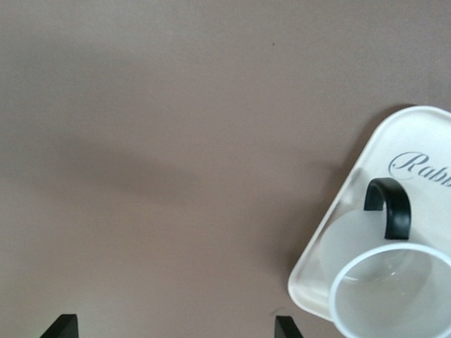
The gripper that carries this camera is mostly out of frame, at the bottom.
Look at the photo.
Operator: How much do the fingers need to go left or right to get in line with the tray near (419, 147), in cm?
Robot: 19.9 to the right
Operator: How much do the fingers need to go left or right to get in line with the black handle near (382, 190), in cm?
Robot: 14.9 to the right
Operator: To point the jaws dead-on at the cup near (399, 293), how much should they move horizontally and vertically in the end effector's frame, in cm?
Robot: 19.5 to the right, 2.8 down
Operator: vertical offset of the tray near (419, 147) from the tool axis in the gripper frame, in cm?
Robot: 10.3 up
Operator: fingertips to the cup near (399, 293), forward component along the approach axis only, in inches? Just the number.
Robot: 5.3
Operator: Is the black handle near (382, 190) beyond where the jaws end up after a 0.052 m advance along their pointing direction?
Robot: Yes.
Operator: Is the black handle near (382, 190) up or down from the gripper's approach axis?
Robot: up
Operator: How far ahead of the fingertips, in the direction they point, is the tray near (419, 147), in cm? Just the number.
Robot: 12.7
